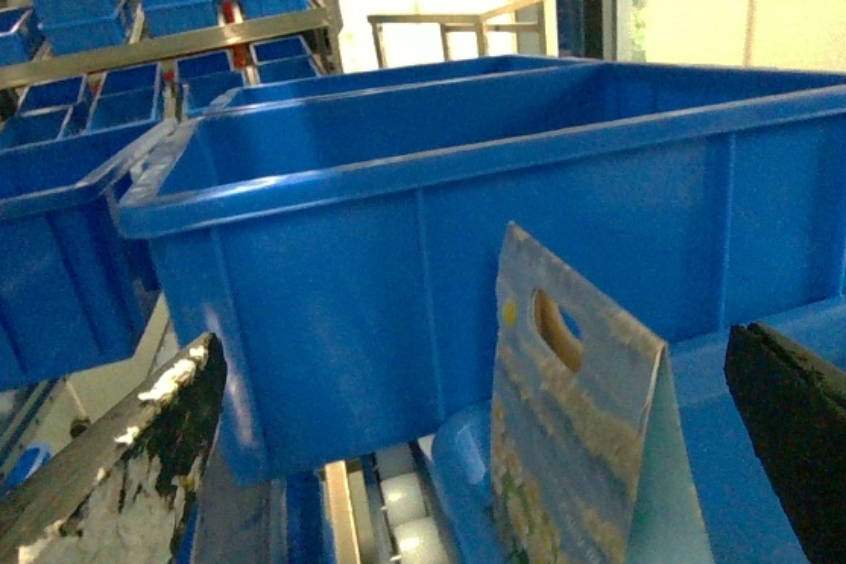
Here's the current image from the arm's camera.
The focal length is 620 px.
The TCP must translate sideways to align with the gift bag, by 45 mm to the right.
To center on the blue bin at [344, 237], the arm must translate left.
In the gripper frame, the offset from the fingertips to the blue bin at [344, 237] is 50 mm to the left, 97 mm down and 182 mm forward.
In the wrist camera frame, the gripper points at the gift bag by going down.
